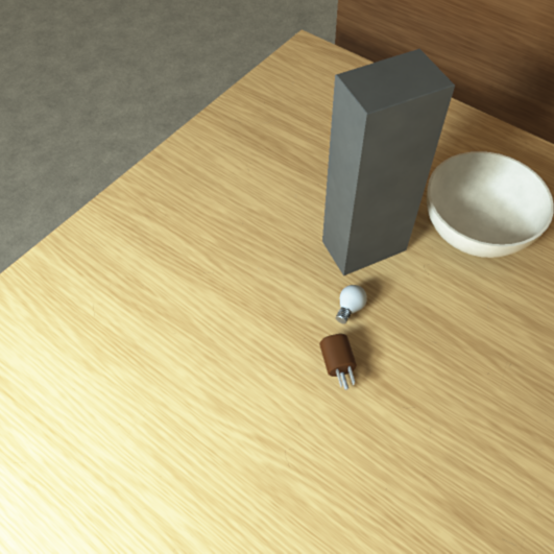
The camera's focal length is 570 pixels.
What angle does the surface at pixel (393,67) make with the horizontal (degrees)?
0
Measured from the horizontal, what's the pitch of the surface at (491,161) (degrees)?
81
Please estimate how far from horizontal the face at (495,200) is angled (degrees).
41
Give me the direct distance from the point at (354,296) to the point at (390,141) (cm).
18
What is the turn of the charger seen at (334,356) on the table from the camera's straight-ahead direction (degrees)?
10
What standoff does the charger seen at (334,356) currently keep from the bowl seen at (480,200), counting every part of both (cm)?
16
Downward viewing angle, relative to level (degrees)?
57
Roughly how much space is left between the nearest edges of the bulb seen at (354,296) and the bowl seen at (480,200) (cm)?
11
